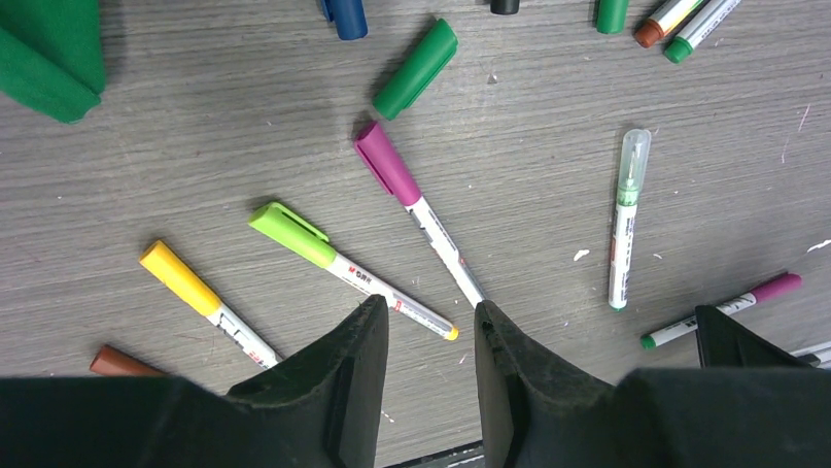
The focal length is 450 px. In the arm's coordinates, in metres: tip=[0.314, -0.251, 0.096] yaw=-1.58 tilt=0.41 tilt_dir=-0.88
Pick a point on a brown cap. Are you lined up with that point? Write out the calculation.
Brown cap: at (113, 363)
Going straight down, the gripper lands at: (378, 197)
Offset right in the picture ≈ -0.136 m
Offset up in the picture ≈ -0.066 m
Picture right, in the arm's axes = (cos(yaw), sin(yaw)) = (cos(-1.58), sin(-1.58)) = (-0.009, -1.000)
Picture up, in the arm's axes = (-sin(yaw), cos(yaw)) = (1.000, -0.009)
Move = offset right · picture right + offset up · picture up = -0.136 · (-0.009, -1.000) + (-0.066) · (1.000, -0.009) = (-0.065, 0.137) m
Target = tip + move = (0.314, -0.251) + (-0.065, 0.137) = (0.249, -0.114) m
Distance to move = √((-0.065)² + 0.137²) = 0.152 m
Lined up (within 0.02 m)? 0.152 ≥ 0.02, so no
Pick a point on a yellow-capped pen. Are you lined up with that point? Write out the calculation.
Yellow-capped pen: at (159, 260)
Going straight down, the gripper lands at: (378, 197)
Offset right in the picture ≈ -0.097 m
Offset up in the picture ≈ -0.010 m
Picture right, in the arm's axes = (cos(yaw), sin(yaw)) = (cos(-1.58), sin(-1.58)) = (-0.009, -1.000)
Picture up, in the arm's axes = (-sin(yaw), cos(yaw)) = (1.000, -0.009)
Move = offset right · picture right + offset up · picture up = -0.097 · (-0.009, -1.000) + (-0.010) · (1.000, -0.009) = (-0.009, 0.097) m
Target = tip + move = (0.314, -0.251) + (-0.009, 0.097) = (0.305, -0.154) m
Distance to move = √((-0.009)² + 0.097²) = 0.097 m
Lined up (within 0.02 m)? 0.097 ≥ 0.02, so no
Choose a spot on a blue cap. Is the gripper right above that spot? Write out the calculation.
Blue cap: at (347, 23)
Going straight down, the gripper lands at: (378, 197)
Offset right in the picture ≈ -0.008 m
Offset up in the picture ≈ 0.077 m
Picture right, in the arm's axes = (cos(yaw), sin(yaw)) = (cos(-1.58), sin(-1.58)) = (-0.009, -1.000)
Picture up, in the arm's axes = (-sin(yaw), cos(yaw)) = (1.000, -0.009)
Move = offset right · picture right + offset up · picture up = -0.008 · (-0.009, -1.000) + 0.077 · (1.000, -0.009) = (0.077, 0.007) m
Target = tip + move = (0.314, -0.251) + (0.077, 0.007) = (0.391, -0.244) m
Distance to move = √(0.077² + 0.007²) = 0.077 m
Lined up (within 0.02 m)? 0.077 ≥ 0.02, so no
